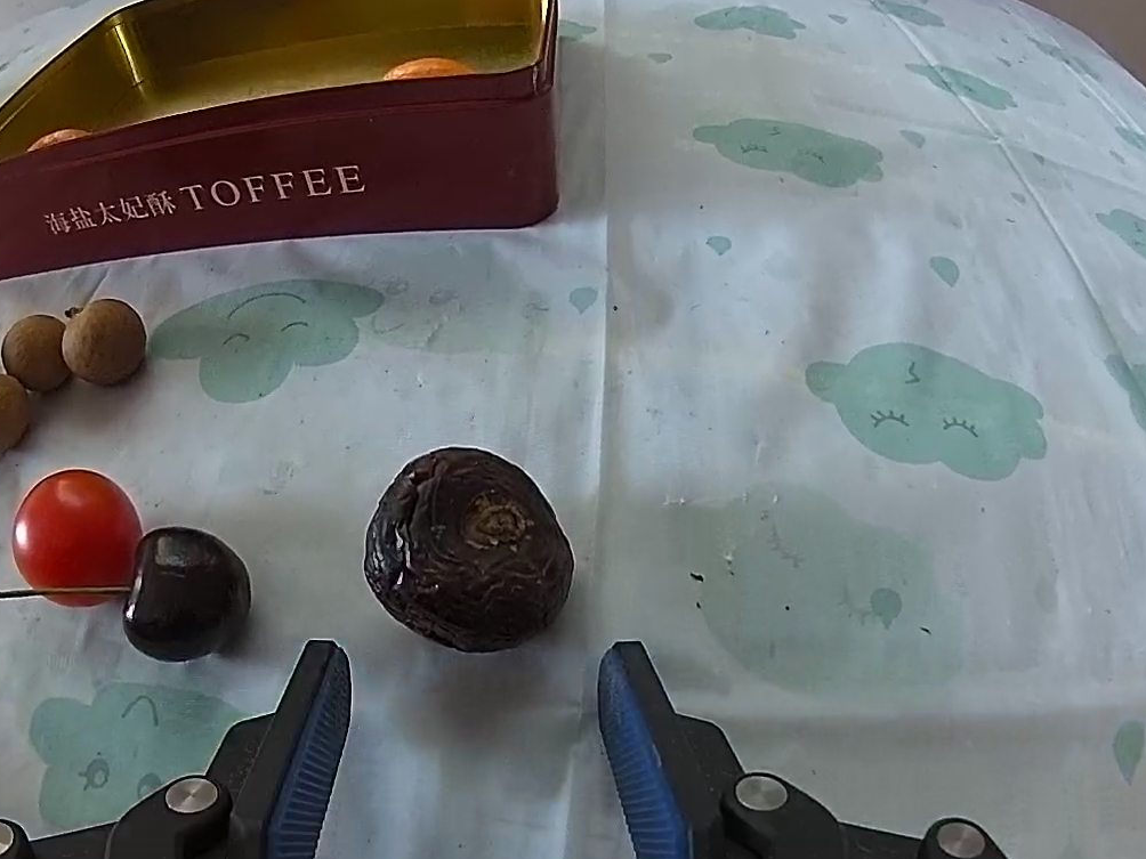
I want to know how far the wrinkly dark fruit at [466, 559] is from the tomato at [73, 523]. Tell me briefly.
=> The distance is about 84 mm.
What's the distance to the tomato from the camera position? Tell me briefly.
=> The tomato sits about 131 mm away.
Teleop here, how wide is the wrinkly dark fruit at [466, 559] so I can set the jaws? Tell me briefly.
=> 37 mm or so.
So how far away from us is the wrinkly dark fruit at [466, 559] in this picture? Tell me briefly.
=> 117 mm or so.
